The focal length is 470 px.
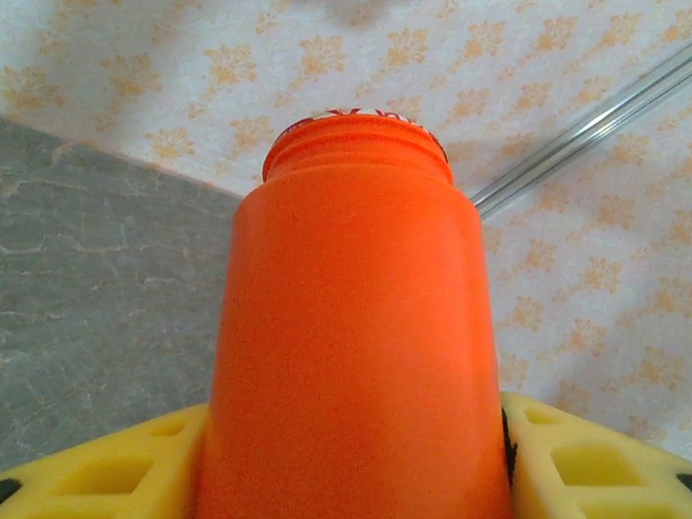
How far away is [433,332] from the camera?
0.226 ft

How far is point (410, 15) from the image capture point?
47.2cm

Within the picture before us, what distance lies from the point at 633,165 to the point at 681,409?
334mm

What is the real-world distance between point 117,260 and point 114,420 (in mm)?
152

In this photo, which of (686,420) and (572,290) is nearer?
(686,420)

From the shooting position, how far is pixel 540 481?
0.195 ft

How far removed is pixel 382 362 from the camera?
65 millimetres

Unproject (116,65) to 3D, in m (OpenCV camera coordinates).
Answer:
(-0.216, -0.183, 0.432)

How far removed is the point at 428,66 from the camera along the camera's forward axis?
0.535 meters

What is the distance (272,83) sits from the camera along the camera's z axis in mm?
497

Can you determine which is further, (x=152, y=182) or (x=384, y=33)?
(x=152, y=182)

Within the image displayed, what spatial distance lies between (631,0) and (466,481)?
651 mm

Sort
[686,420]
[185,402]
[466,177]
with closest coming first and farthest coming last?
[185,402] → [686,420] → [466,177]

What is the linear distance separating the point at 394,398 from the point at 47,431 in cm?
36.3

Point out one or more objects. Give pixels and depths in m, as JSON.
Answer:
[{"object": "orange bottle", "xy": [357, 322], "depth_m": 0.067}]

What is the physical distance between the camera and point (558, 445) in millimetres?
67

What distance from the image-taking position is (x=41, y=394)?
343mm

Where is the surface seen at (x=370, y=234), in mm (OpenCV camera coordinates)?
(4, -4, 72)
